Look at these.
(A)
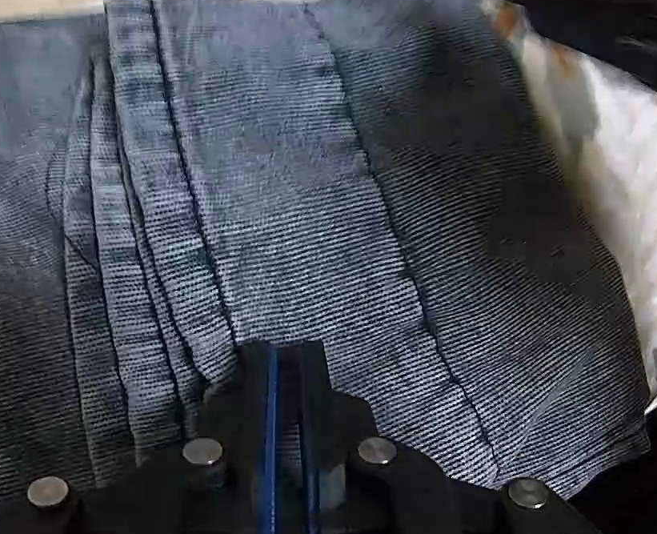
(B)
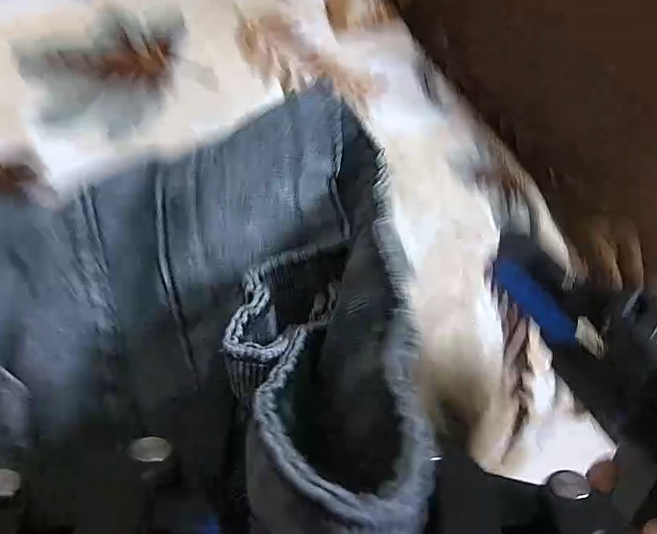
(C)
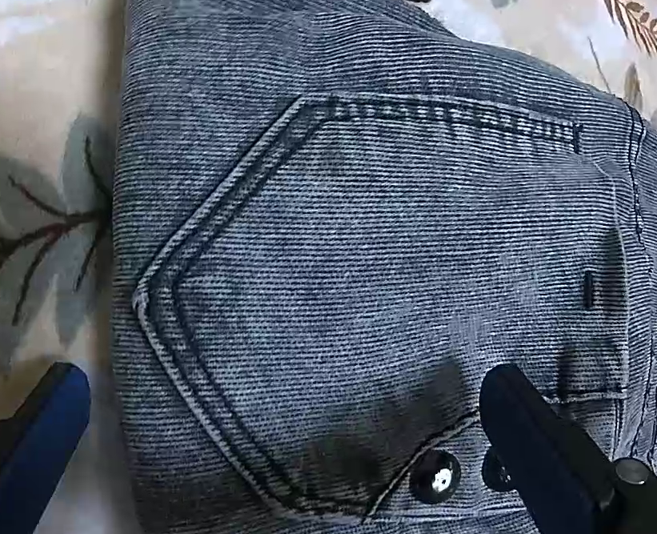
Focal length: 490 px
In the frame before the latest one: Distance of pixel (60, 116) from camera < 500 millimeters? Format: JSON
{"estimate": true}
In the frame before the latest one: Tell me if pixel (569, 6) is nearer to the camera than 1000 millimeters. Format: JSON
{"estimate": true}
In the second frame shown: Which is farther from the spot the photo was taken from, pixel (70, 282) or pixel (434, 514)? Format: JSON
{"estimate": "pixel (70, 282)"}
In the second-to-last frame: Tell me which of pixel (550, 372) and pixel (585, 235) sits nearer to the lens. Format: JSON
{"estimate": "pixel (550, 372)"}
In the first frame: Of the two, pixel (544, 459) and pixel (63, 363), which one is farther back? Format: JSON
{"estimate": "pixel (544, 459)"}
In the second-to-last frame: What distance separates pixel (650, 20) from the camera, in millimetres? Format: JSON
{"estimate_mm": 390}
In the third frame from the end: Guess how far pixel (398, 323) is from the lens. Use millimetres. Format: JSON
{"estimate_mm": 124}
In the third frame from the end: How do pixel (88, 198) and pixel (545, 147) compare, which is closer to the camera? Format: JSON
{"estimate": "pixel (88, 198)"}
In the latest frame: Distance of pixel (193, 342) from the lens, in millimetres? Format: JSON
{"estimate_mm": 100}
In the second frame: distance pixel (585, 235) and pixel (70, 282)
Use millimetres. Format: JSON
{"estimate_mm": 506}
